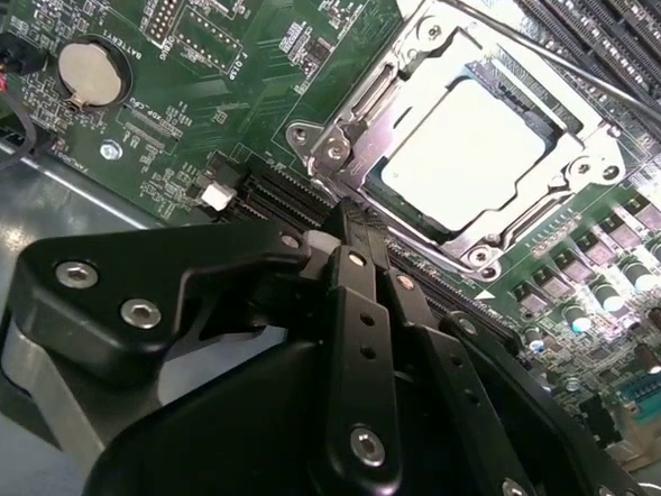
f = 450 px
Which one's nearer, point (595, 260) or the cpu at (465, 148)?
cpu at (465, 148)
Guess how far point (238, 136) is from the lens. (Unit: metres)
0.16
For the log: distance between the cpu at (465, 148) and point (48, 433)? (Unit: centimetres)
13
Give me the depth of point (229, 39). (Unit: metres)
0.14
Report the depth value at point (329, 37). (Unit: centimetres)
14
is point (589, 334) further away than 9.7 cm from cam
yes
